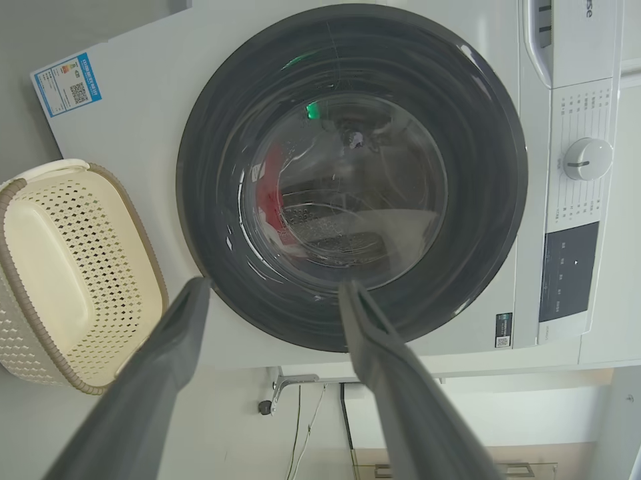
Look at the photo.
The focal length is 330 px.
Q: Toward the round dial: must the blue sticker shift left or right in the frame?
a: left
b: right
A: b
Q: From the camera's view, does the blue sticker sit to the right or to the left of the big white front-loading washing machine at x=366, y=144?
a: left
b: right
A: a
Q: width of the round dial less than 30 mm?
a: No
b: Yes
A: a
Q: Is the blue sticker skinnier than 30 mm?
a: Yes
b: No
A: b
